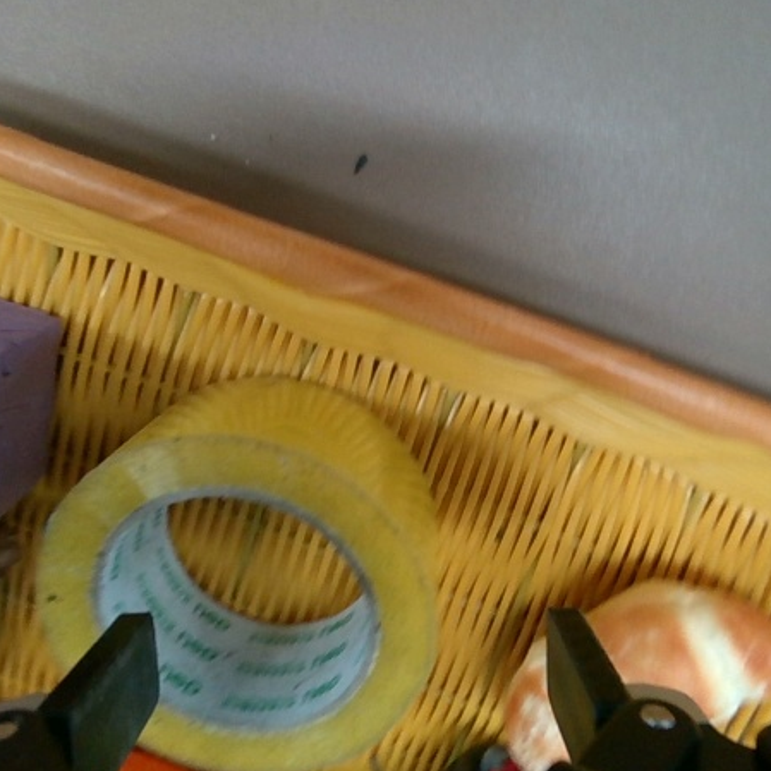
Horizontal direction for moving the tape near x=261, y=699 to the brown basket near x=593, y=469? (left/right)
Right
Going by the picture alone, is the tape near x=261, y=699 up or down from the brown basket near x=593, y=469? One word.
Down
